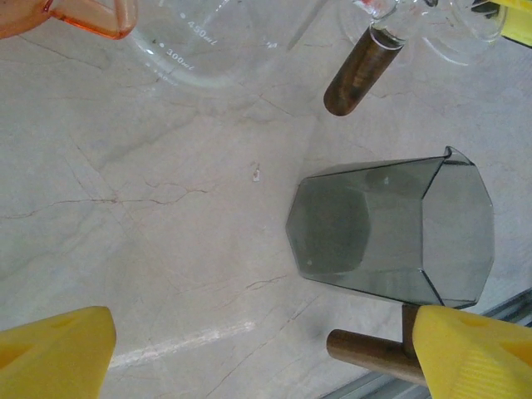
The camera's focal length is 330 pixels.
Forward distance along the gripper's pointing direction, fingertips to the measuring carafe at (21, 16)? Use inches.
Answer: Approximately 3.9 inches.
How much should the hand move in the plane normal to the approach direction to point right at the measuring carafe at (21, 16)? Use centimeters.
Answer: Left 10.8 centimeters; up 8.3 centimeters.
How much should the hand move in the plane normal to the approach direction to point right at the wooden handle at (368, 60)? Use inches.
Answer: Right 2.2 inches; up 2.5 inches.
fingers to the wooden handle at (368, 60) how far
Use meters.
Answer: Approximately 0.141 meters.
